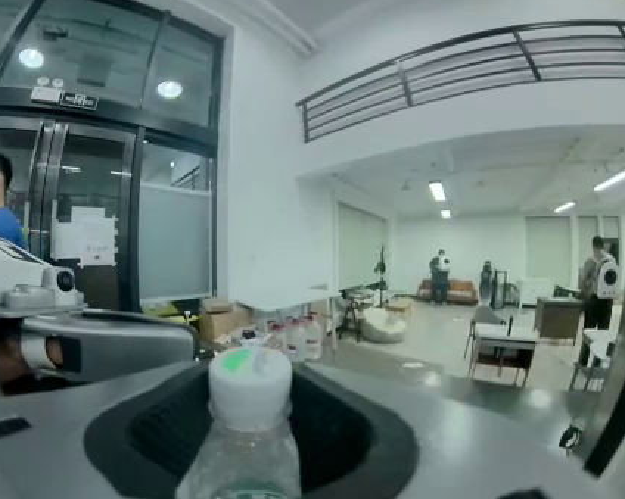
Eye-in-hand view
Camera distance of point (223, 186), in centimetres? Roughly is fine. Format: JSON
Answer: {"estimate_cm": 230}
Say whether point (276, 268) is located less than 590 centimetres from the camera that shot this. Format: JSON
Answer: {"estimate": true}
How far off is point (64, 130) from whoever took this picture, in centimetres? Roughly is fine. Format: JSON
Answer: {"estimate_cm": 102}
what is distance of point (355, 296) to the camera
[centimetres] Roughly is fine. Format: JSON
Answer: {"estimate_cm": 451}
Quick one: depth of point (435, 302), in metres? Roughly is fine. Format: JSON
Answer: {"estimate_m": 6.64}
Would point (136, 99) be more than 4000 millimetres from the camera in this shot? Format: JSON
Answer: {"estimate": false}
